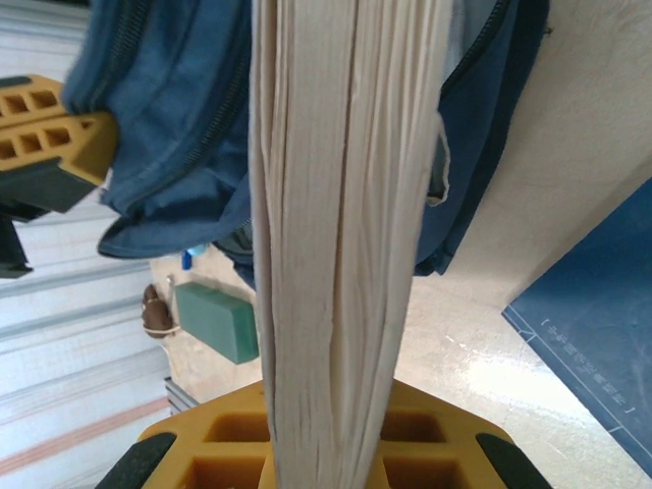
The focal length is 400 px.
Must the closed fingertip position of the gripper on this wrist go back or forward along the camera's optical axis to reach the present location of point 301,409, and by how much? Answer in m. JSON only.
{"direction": "back", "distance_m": 0.038}

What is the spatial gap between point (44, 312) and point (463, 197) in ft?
2.571

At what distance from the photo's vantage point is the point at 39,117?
0.645 feet

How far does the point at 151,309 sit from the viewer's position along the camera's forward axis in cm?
72.7

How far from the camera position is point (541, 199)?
0.637 feet

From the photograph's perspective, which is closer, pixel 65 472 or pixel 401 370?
pixel 401 370

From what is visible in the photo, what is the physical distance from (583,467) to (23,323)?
82.4 cm

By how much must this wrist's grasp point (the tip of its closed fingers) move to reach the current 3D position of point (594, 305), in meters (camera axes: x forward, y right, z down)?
(0.080, 0.118, -0.006)

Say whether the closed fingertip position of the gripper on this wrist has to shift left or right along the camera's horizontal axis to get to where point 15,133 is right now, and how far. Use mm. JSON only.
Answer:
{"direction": "left", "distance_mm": 149}

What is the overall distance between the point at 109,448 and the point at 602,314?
90.0cm

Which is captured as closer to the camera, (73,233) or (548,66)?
(548,66)

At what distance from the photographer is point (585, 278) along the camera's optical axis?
0.175 m

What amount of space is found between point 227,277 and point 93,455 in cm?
55.8

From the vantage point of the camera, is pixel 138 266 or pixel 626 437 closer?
pixel 626 437

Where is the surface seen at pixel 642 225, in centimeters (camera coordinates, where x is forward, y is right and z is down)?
(15.5, 12.4, -0.6)

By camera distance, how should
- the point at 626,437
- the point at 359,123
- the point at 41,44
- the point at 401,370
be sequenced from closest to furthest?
the point at 359,123 → the point at 626,437 → the point at 401,370 → the point at 41,44

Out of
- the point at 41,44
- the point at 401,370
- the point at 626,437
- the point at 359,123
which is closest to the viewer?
the point at 359,123

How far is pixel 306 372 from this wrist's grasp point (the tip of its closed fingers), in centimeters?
4.2

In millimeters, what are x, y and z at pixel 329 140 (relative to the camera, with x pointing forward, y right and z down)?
(51, 1, -13)

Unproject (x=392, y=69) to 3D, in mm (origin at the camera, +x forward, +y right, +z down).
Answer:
(49, 8, -21)

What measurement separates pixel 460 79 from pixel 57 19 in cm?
84.2

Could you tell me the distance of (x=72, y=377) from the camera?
2.436ft

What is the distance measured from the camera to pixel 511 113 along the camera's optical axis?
19.4cm

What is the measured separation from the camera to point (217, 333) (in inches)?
19.21

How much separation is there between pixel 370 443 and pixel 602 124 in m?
0.178

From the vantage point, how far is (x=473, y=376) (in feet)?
0.794

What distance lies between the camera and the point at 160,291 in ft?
2.475
